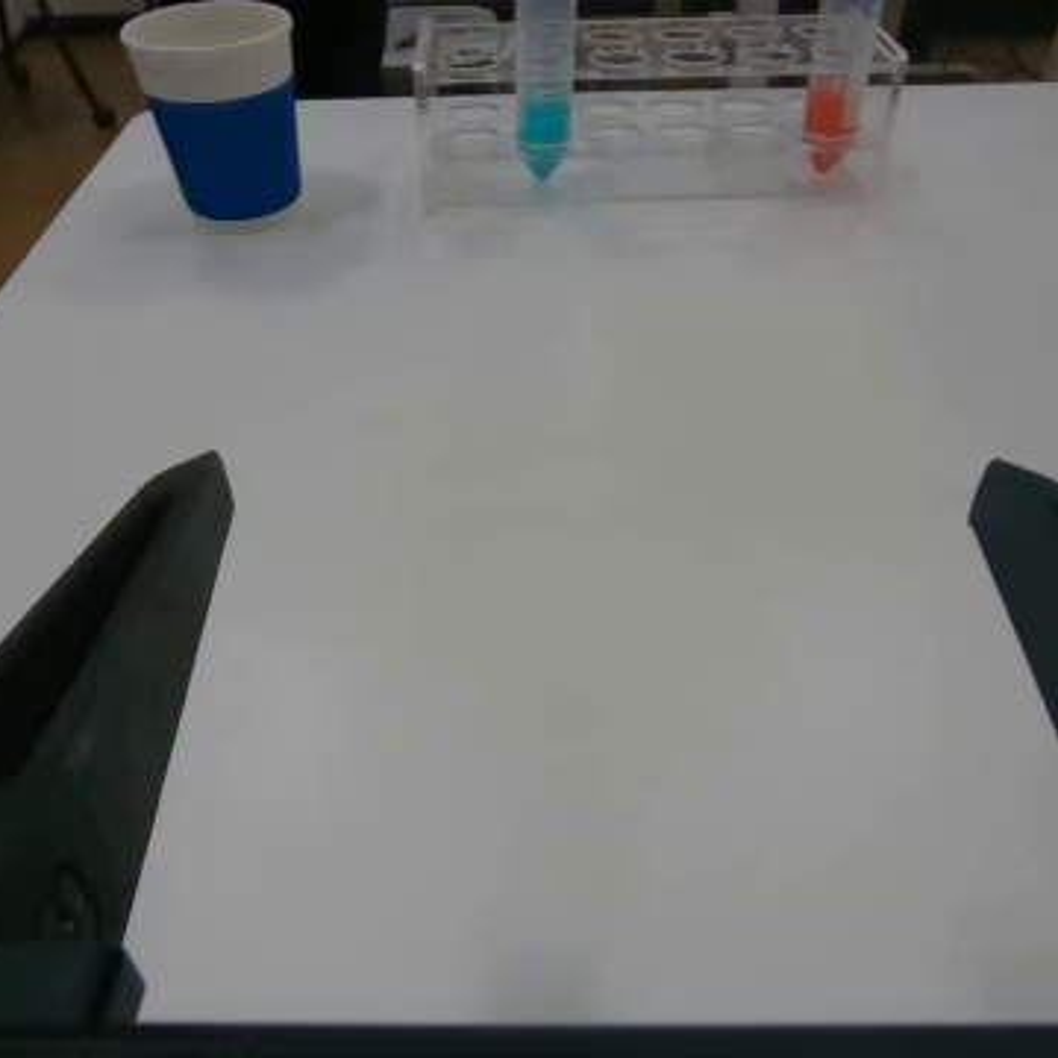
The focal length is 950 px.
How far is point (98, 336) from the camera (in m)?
0.414
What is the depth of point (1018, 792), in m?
0.250
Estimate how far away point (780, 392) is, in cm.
37.8
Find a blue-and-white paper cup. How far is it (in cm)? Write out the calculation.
Location: (245, 83)
Edges: (156, 117), (294, 107)
Span in the image = sqrt((294 - 156)^2 + (117 - 107)^2) = 138 px
Physical span ≈ 6.3 cm
Depth = focal length * physical span / span in the image = 950 * 6.3 / 138 = 43.4 cm
